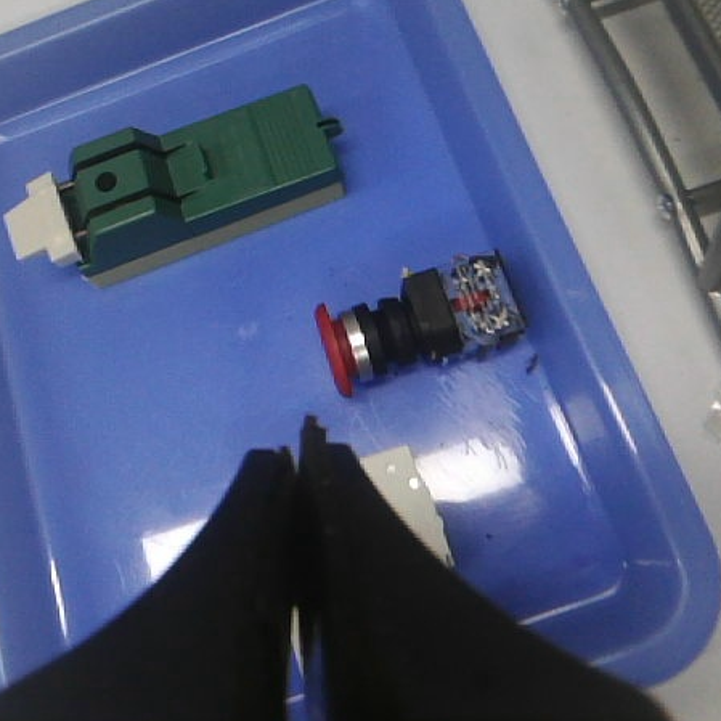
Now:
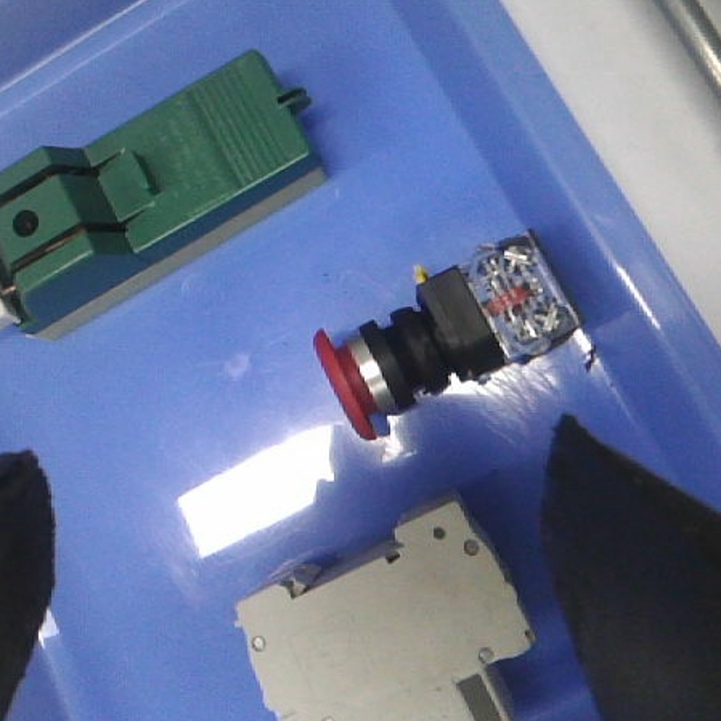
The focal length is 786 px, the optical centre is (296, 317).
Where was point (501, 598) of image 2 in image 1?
[433, 526]
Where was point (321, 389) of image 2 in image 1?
[314, 358]
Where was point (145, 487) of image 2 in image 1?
[155, 417]
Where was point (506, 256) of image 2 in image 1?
[475, 267]
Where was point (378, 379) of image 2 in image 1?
[361, 348]
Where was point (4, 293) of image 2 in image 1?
[75, 235]
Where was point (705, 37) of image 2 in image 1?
[648, 129]
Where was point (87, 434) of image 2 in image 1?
[115, 368]
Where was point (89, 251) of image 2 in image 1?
[152, 210]
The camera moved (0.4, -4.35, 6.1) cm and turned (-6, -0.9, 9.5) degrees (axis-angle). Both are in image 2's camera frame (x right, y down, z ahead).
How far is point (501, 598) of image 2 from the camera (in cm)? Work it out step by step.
Same point in image 1: (433, 526)
Lens distortion: small
Without the rotation = (433, 526) rotated by (6, 0.9, -9.5) degrees = (468, 415)
Parallax in y = 415 - 598 = -183 px
Pixels from centre = 415 - 317 = 98 px
Depth = (focal length * move down - pixels from centre * move ahead) / parallax = (786 * (-4.35) - 98 * 6.1) / (-183) = (-3419.1 - 597.8) / (-183) = -4016.9 / (-183) = 22.0 cm
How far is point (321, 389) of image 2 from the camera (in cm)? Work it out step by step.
Same point in image 1: (314, 358)
Lens distortion: small
Without the rotation = (314, 358) rotated by (6, 0.9, -9.5) degrees = (326, 271)
Parallax in y = 271 - 389 = -118 px
Pixels from centre = 271 - 317 = -46 px
Depth = (focal length * move down - pixels from centre * move ahead) / parallax = (786 * (-4.35) - (-46) * 6.1) / (-118) = (-3419.1 - (-280.6)) / (-118) = -3138.5 / (-118) = 26.6 cm
